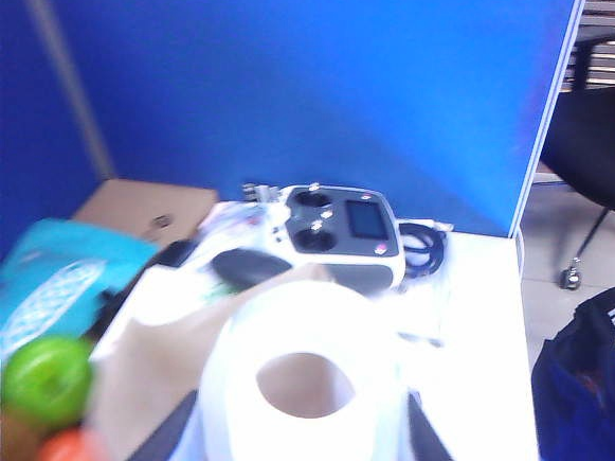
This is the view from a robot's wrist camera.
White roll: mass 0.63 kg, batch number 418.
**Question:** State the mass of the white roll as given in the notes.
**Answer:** The white roll has a mass of 0.63 kg.

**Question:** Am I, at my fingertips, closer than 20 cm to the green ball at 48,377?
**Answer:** No.

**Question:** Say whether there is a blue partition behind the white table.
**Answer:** Yes, there is.

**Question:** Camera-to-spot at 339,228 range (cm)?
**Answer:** 54.3 cm.

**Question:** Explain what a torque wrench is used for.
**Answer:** A torque wrench is used to tighten bolts or nuts to a specific torque.

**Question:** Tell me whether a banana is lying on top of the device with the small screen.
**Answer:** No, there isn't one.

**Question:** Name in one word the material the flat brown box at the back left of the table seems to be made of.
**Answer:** Cardboard

